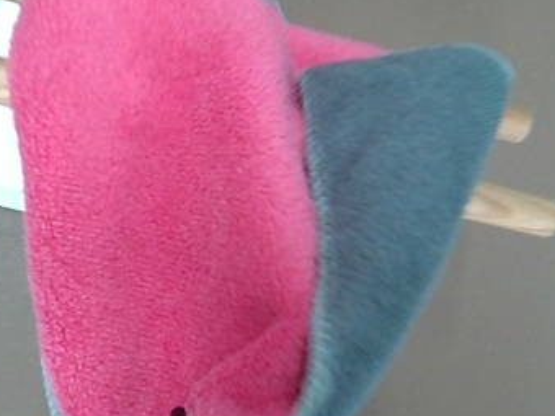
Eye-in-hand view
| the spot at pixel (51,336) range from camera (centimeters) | 15.4 |
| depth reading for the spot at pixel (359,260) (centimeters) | 14.4 |
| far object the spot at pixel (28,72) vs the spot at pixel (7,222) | spot at pixel (7,222) |
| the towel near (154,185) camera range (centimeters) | 16.5 |
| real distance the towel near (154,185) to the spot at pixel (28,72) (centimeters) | 4.5 |
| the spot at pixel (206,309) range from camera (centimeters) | 15.7 |
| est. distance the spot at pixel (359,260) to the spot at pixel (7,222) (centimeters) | 21.5 |
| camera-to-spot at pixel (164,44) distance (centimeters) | 16.9 |
